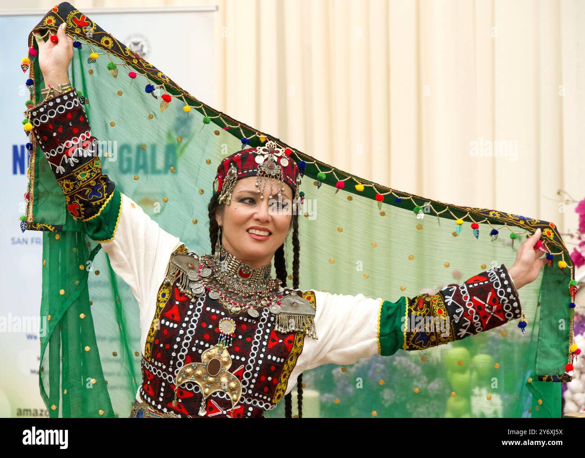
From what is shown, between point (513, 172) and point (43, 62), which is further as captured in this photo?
point (513, 172)

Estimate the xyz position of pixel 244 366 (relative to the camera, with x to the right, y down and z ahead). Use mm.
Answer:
(-133, 379, 1836)

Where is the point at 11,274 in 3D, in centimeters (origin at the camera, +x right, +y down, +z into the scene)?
(-119, 19, 282)

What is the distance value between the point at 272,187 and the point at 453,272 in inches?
26.5

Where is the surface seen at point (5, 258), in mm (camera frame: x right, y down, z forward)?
(-1216, 127, 2830)

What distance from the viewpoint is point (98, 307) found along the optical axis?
2041 mm

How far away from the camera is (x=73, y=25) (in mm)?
1965

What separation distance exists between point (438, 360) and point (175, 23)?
5.80 feet

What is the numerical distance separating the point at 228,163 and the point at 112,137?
0.39 metres

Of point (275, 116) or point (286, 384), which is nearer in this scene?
point (286, 384)

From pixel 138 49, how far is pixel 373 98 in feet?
3.72

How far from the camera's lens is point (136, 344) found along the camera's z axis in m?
2.08

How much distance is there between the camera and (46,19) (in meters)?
1.94

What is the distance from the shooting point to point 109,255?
1.92 meters

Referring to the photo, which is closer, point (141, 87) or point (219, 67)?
point (141, 87)

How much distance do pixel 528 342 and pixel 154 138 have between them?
134 cm

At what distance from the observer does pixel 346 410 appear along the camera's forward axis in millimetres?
2131

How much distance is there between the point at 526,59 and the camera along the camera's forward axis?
3312 millimetres

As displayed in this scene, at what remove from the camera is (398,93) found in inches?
129

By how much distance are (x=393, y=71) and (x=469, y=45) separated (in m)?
0.40

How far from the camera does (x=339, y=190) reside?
85.6 inches
